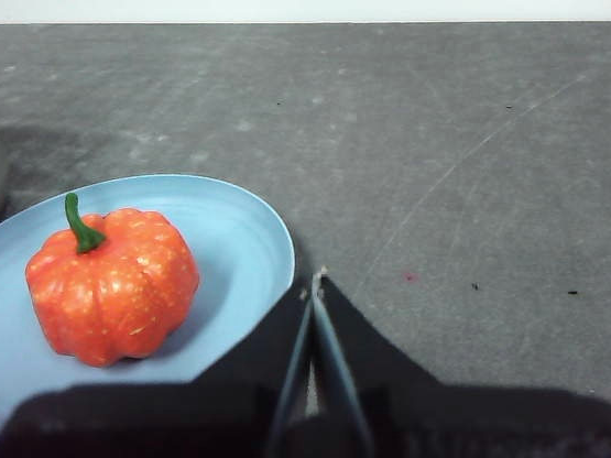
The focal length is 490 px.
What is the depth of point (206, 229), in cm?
33.6
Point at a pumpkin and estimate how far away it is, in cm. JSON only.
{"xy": [112, 284], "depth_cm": 22.7}
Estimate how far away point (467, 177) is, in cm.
38.0
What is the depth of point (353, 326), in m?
0.098
